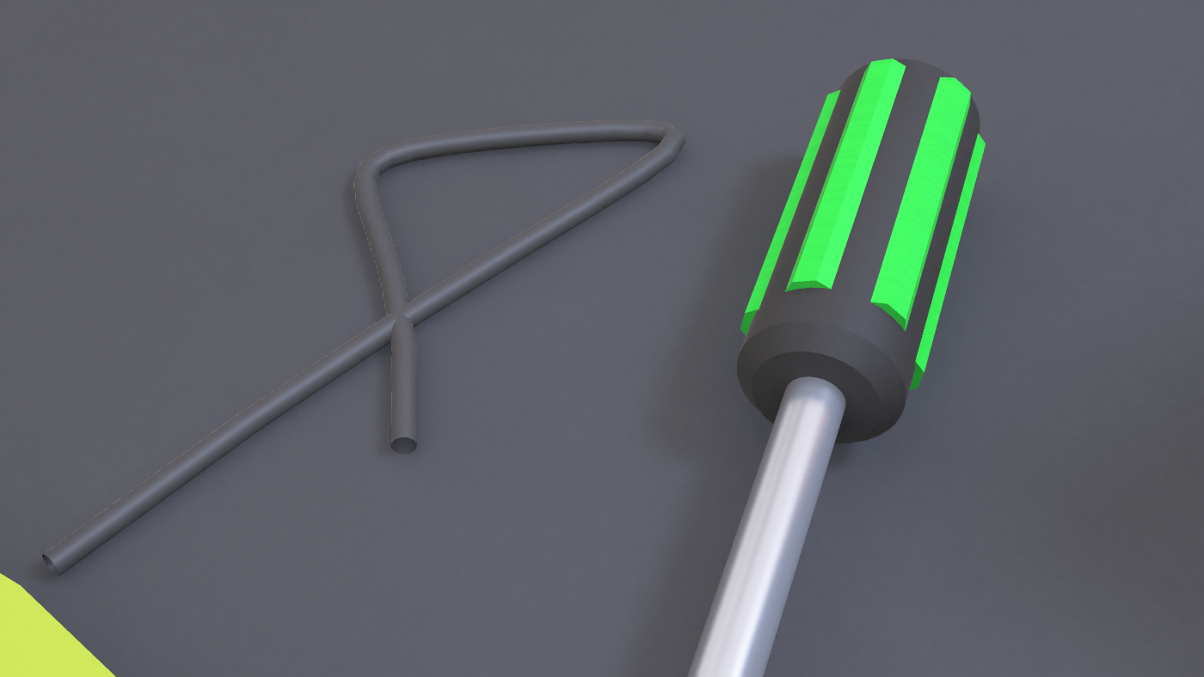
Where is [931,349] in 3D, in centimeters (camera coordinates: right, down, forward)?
(5.2, 0.2, 26.7)

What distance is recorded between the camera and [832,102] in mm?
281

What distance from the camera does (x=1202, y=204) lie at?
0.291 metres

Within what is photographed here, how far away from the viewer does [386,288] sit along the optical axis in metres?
0.271

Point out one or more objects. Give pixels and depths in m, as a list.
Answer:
- screwdriver [841, 319]: 0.236 m

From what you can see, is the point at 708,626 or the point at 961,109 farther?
the point at 961,109

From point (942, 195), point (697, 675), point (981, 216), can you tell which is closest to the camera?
point (697, 675)

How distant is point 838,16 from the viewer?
32.8cm

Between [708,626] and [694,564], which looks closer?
[708,626]

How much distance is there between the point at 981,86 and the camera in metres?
0.313

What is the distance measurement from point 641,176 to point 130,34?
106mm

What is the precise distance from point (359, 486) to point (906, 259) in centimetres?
8.6

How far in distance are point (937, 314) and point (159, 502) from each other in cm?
11.7

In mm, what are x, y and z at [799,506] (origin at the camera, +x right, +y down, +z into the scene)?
(26, 22, 224)

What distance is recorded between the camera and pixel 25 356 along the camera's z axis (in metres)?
0.265

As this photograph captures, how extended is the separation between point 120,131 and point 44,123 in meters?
0.014

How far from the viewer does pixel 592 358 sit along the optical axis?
26.5 centimetres

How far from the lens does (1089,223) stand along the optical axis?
288mm
